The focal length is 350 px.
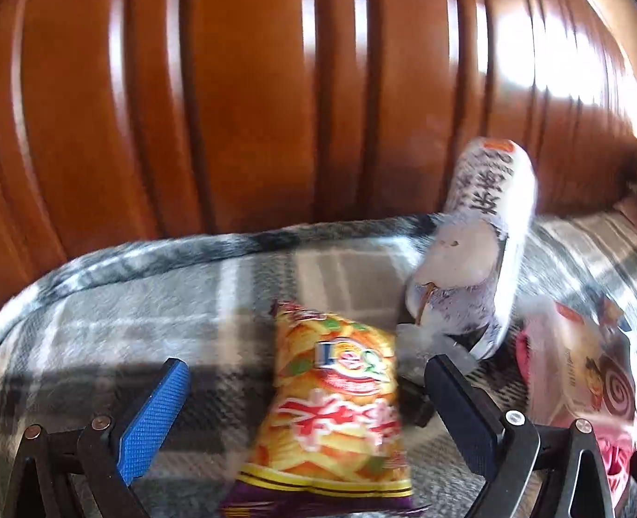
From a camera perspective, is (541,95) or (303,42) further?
(541,95)

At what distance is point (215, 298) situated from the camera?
16.6cm

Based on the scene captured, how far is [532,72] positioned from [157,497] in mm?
432

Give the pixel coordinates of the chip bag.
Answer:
(329,415)

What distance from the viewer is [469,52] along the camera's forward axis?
199 mm

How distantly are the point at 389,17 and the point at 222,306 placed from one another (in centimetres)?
22.9

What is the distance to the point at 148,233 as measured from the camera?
0.193 meters

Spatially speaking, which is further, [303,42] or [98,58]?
[303,42]

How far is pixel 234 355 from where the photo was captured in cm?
13.6

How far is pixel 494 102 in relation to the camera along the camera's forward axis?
0.755 ft

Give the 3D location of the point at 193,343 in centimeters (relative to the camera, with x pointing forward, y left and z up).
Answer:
(13.8, 6.1, -4.1)

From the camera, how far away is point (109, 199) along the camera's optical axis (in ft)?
0.562

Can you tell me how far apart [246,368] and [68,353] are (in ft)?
0.360

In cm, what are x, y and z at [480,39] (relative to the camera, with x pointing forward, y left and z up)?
(19.3, -14.4, 19.5)

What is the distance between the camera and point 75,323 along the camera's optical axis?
14.6 centimetres

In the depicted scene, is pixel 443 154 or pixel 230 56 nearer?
pixel 230 56

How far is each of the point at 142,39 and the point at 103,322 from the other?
0.175m

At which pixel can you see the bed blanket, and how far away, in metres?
(129, 299), 0.163 metres

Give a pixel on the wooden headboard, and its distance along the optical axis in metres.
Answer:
(268, 104), 0.181 metres

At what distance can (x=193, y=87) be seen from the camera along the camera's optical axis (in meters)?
0.161
